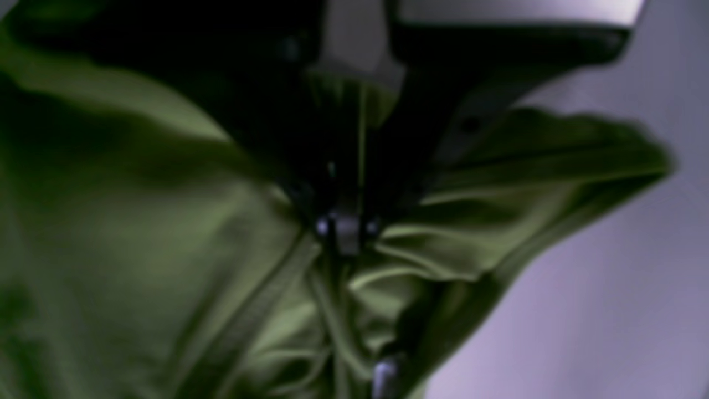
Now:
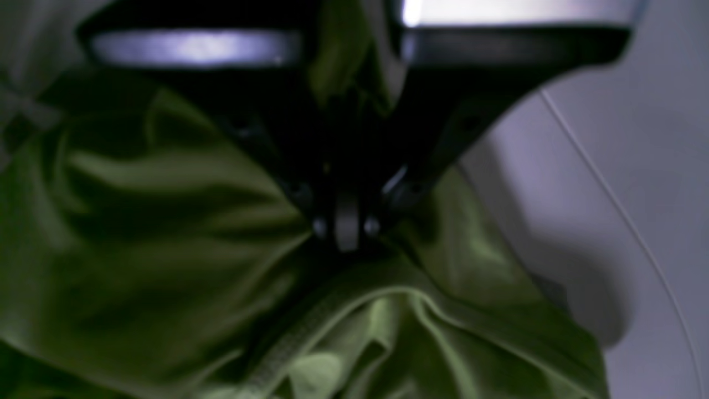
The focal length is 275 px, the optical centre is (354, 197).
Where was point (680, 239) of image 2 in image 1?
[641, 113]
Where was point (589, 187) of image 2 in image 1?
[560, 99]
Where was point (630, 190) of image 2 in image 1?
[589, 91]
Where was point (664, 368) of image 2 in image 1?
[678, 220]
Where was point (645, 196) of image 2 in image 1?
[601, 91]
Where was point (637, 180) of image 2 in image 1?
[591, 81]
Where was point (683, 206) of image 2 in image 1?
[633, 88]
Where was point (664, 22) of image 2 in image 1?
out of view
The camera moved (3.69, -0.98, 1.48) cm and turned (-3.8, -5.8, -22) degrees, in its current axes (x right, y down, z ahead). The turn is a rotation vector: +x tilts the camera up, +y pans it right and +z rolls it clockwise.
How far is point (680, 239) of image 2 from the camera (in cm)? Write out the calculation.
Same point in image 1: (641, 113)
Lens distortion: too large to triangulate
Depth ≈ 13.8 cm
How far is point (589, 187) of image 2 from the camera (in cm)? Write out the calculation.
Same point in image 1: (560, 99)
Lens distortion: too large to triangulate
Depth ≈ 13.0 cm
